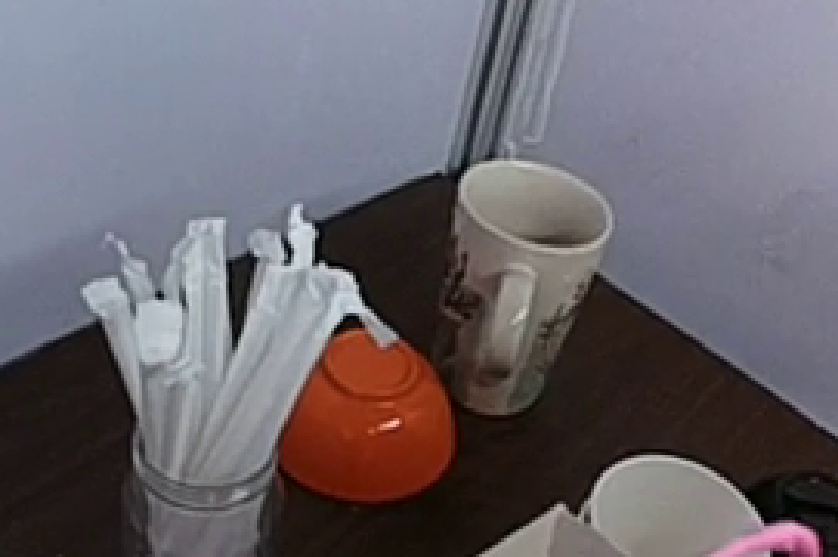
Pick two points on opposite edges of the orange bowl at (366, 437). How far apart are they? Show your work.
Real size ~ 9.4 cm
Opposite edges: (350, 500), (402, 344)
Size in pixels = sqrt((402 - 350)**2 + (500 - 344)**2) = 164 px
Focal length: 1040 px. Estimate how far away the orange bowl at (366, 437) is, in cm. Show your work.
Distance = focal length * real size / size in pixels = 1040 * 9.4 / 164 = 59.6 cm
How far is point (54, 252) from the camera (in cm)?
61.5
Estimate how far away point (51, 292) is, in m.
0.629
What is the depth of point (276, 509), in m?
0.460
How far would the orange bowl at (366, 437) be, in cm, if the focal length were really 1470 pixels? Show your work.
Distance = focal length * real size / size in pixels = 1470 * 9.4 / 164 = 84.3 cm
